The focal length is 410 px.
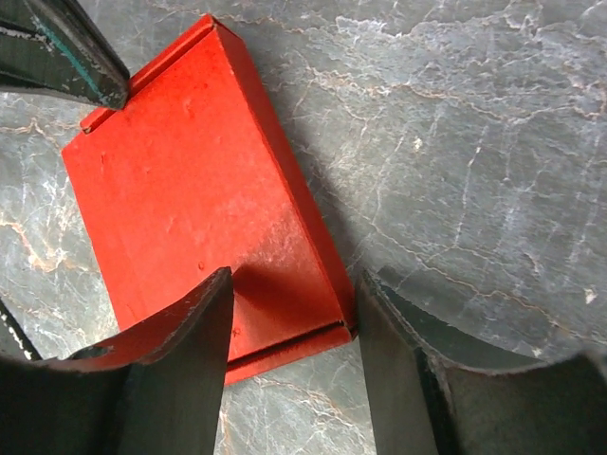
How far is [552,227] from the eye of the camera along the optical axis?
0.131 m

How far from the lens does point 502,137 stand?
13.7 centimetres

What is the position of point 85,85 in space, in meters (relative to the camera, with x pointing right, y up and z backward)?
(-0.086, 0.056, -0.159)

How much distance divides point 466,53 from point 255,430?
174 millimetres

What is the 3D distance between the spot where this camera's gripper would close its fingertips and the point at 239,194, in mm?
35

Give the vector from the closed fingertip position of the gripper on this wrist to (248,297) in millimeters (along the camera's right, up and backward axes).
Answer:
(-16, -8, -1)

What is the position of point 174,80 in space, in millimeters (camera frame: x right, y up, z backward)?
(-51, 58, -161)

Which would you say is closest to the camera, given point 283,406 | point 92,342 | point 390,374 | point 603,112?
point 390,374

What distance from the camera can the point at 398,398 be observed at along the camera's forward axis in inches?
3.33

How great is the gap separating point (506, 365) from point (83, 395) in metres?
0.061

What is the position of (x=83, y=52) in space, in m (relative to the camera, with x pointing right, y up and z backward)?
(-0.081, 0.065, -0.150)

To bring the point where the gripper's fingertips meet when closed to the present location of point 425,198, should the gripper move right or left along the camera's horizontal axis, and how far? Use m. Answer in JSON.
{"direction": "right", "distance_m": 0.047}

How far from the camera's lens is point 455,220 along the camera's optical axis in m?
0.144

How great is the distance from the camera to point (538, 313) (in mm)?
134

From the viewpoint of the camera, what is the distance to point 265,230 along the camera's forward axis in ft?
0.482

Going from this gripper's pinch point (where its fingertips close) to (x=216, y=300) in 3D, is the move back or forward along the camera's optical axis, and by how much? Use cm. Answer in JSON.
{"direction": "back", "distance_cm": 3.5}

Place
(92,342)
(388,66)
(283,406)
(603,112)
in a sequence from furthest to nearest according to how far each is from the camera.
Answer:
(92,342) > (283,406) > (388,66) > (603,112)

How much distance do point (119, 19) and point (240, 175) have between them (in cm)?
13.1

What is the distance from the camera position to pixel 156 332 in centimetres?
8.7

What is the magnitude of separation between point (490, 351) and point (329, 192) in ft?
0.321

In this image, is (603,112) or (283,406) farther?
(283,406)

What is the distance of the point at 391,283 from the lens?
15.4cm

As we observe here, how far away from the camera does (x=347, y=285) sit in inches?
5.91

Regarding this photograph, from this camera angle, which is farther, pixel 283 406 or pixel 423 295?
pixel 283 406

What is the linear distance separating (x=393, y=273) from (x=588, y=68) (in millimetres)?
90

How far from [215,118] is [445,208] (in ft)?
0.295
